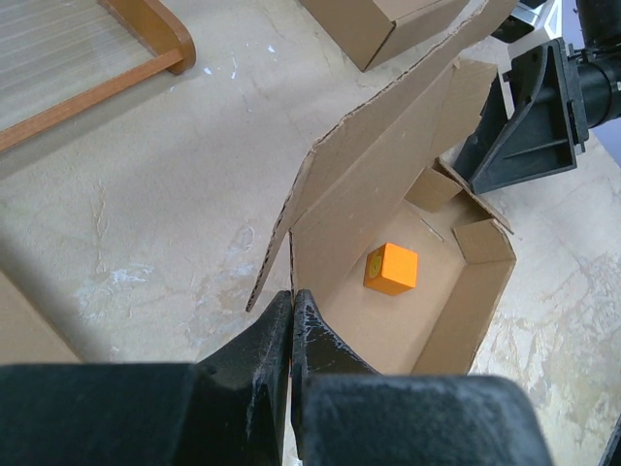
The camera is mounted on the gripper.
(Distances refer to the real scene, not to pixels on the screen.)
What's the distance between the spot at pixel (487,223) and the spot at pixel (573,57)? 143 millimetres
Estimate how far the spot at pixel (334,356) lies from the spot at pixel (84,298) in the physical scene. My estimate is 197 millimetres.
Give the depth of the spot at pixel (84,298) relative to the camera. About 221 millimetres.
